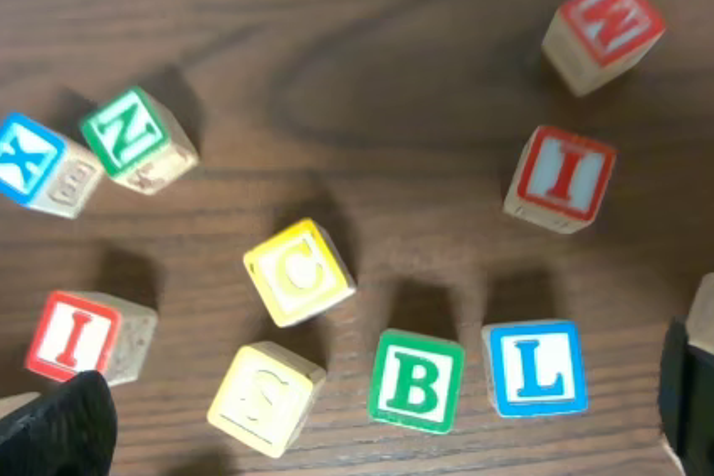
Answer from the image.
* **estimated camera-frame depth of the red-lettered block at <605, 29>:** 8.1 in
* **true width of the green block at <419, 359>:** 1.2 in
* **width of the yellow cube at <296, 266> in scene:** 1.2 in
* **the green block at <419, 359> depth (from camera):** 7.5 in
